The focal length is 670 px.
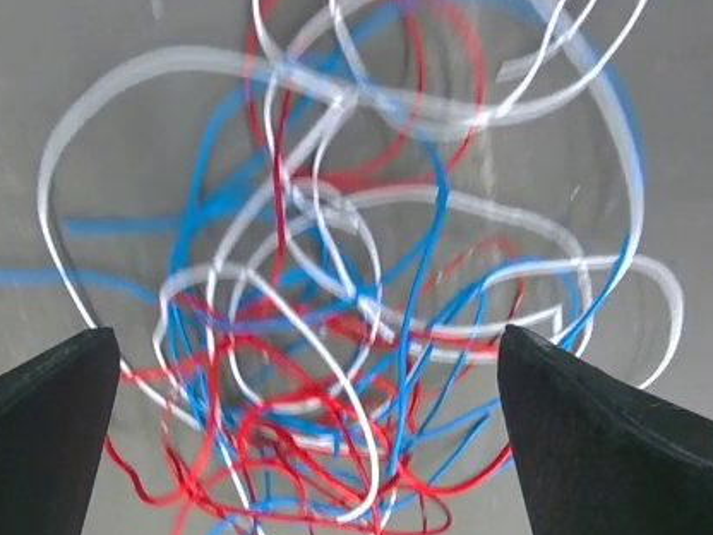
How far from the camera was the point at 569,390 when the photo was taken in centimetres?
10.9

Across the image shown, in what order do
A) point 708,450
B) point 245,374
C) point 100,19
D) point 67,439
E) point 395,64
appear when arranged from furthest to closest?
point 245,374 → point 395,64 → point 100,19 → point 67,439 → point 708,450

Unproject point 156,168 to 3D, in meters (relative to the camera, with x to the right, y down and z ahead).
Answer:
(-0.071, -0.035, 0.232)

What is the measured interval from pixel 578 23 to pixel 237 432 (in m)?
0.202

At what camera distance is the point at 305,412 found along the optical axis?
10.72 inches

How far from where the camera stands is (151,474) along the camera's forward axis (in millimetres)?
269

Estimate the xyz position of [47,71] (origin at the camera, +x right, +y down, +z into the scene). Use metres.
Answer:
(-0.104, -0.066, 0.215)

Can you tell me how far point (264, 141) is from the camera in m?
0.236

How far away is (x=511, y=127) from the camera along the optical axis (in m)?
0.253

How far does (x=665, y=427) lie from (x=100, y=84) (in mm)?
199

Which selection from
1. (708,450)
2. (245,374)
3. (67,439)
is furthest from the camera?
(245,374)

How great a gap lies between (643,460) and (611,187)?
0.201 meters

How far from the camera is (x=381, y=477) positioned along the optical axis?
29.0cm

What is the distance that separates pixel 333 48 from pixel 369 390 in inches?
5.26

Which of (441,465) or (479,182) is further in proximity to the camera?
(441,465)

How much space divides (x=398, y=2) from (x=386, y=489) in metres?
0.197

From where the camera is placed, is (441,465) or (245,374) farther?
(441,465)

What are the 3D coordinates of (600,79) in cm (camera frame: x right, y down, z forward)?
(9.0, -6.9, 25.3)

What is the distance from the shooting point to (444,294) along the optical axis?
0.269 meters

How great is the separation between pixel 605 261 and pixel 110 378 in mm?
207

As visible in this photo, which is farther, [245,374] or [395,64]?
[245,374]

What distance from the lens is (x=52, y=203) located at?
22.8 cm

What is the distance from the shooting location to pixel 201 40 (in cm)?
22.2
